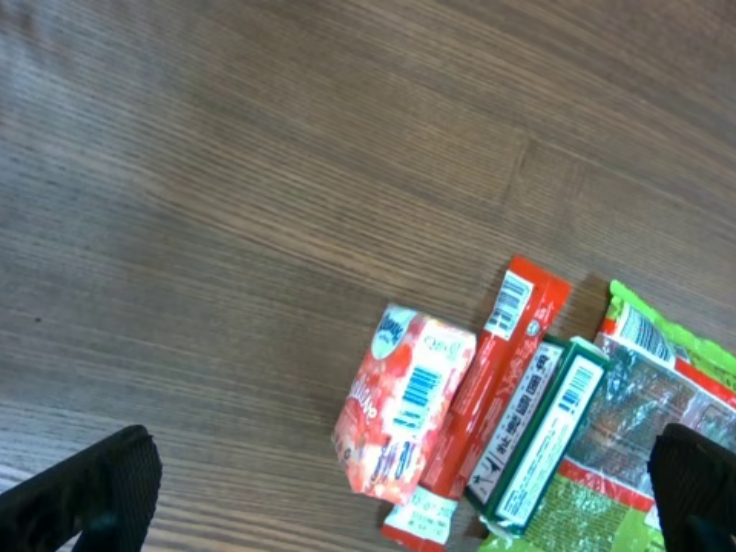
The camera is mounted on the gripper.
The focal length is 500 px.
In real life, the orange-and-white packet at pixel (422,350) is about 7.1 cm long.
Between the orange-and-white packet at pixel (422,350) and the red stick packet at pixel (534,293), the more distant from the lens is the red stick packet.
